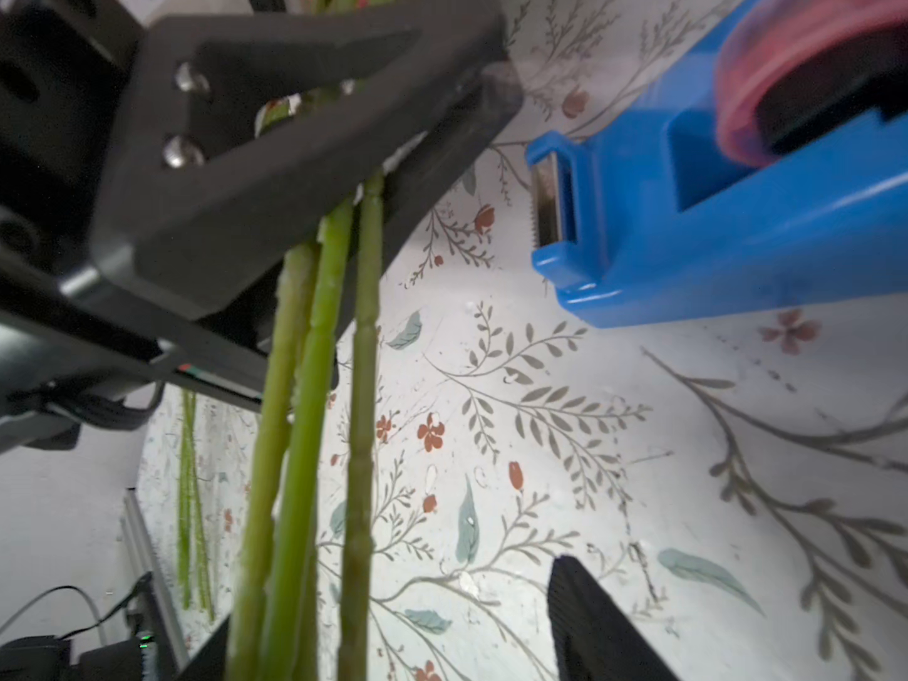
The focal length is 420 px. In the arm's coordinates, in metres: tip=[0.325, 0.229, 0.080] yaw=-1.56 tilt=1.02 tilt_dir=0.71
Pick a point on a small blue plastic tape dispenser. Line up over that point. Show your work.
Small blue plastic tape dispenser: pixel (809, 171)
Spot straight below the gripper: (575, 542)
Error right in the image ≈ 0.075 m
Error up in the image ≈ 0.072 m
Image right, in the arm's axes = (cos(yaw), sin(yaw)) = (cos(-1.56), sin(-1.56)) = (0.011, -1.000)
Image up, in the arm's axes = (-sin(yaw), cos(yaw)) = (1.000, 0.011)
Move = error right × image right + error up × image up = 0.075 × (0.011, -1.000) + 0.072 × (1.000, 0.011) = (0.073, -0.074) m
Target = tip + move = (0.325, 0.229) + (0.073, -0.074) = (0.398, 0.155) m
Distance to move = √(0.073² + (-0.074)²) = 0.104 m
Lined up to begin with (within 0.02 m)? 0.104 ≥ 0.02, so no
